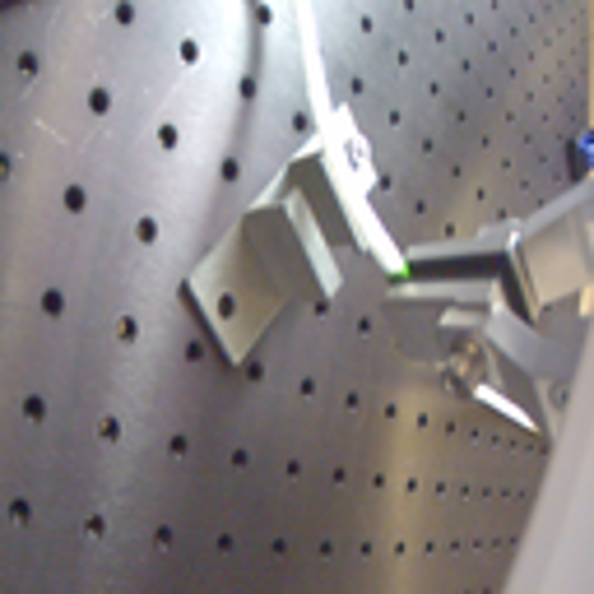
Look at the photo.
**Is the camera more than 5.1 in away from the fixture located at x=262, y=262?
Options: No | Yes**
Yes

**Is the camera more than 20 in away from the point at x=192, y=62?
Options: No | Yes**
No

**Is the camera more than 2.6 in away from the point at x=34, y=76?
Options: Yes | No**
Yes

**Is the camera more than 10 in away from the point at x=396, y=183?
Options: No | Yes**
No

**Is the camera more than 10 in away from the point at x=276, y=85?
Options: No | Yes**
No

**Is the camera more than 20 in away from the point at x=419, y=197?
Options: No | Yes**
No

